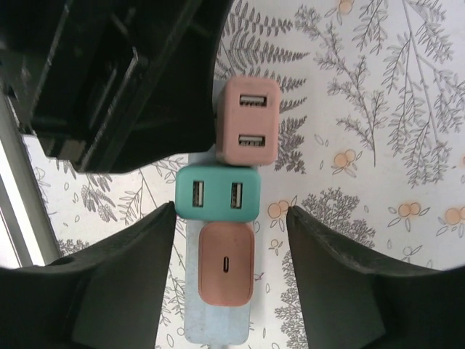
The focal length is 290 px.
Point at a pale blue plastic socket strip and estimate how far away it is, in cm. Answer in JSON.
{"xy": [218, 323], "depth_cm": 18.9}
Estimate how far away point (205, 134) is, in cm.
15.4
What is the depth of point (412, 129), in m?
0.204
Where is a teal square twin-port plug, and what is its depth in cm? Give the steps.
Location: (218, 193)
Opposite edges: (175, 192), (259, 194)
Size in the image = √((259 − 175)² + (194 − 192)²) = 84 px
Physical size ≈ 3.9 cm
Distance from the camera = focal length × physical size / size in the image = 290 × 3.9 / 84 = 13.5 cm
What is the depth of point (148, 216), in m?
0.123
